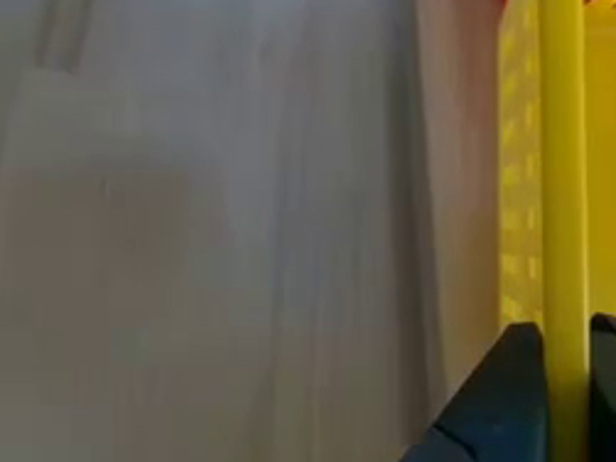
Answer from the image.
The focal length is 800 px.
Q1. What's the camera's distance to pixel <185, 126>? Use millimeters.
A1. 213 millimeters

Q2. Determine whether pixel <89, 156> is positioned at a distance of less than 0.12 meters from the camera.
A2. No

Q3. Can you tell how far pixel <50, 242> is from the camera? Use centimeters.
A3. 19.7 centimeters

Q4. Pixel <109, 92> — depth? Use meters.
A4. 0.212 meters

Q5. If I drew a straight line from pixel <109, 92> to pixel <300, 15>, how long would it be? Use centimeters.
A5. 5.7 centimeters

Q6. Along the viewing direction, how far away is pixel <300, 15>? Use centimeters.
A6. 23.1 centimeters

